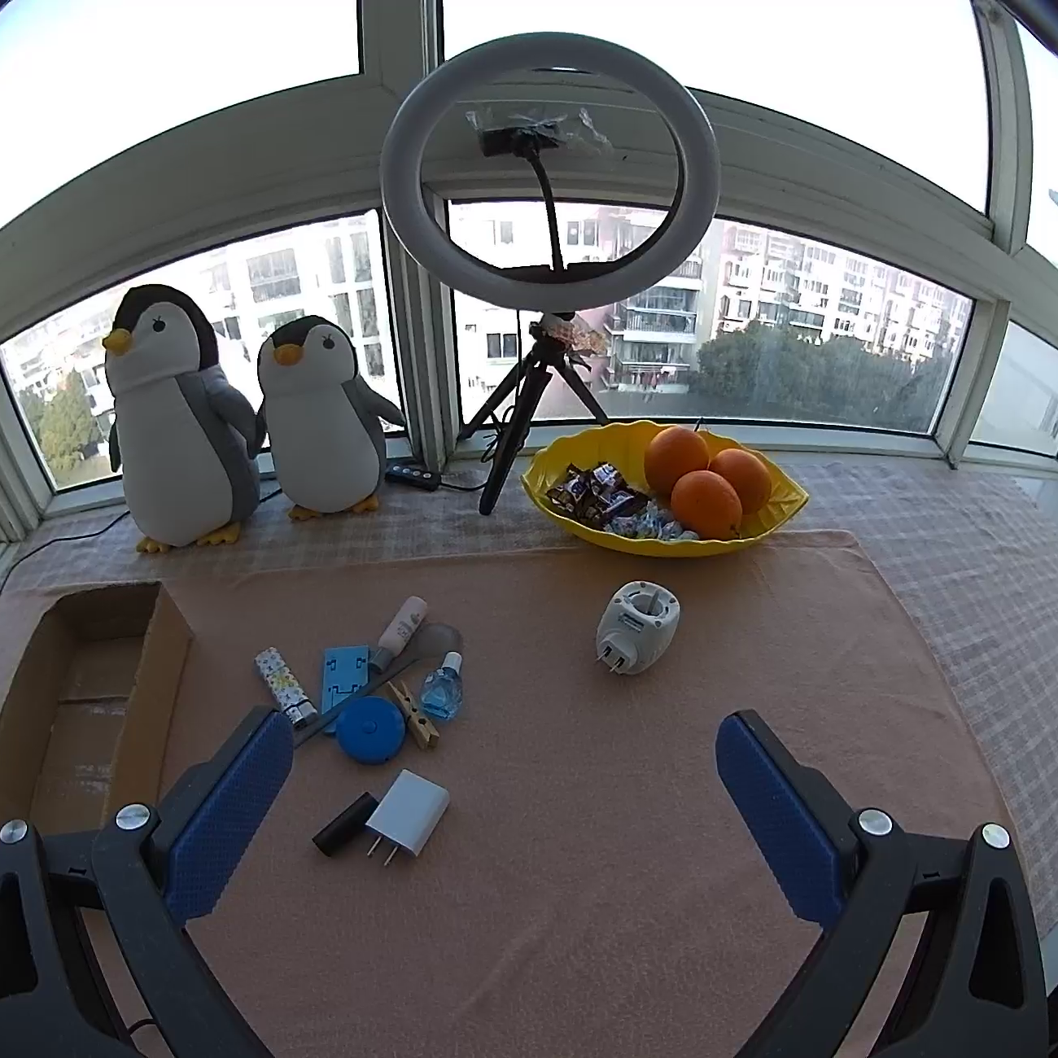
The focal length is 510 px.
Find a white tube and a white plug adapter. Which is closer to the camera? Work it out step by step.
White tube: at (400, 622), depth ≈ 40.1 cm
White plug adapter: at (637, 627), depth ≈ 35.7 cm
Compare the depths: 35.7 < 40.1
Closer to the camera: white plug adapter
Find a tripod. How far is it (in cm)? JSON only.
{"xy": [543, 356], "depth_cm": 46.2}
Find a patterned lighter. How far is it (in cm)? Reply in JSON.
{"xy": [284, 684], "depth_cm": 36.6}
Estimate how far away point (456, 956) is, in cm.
23.2
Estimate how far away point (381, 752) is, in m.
0.32
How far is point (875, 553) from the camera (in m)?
0.48
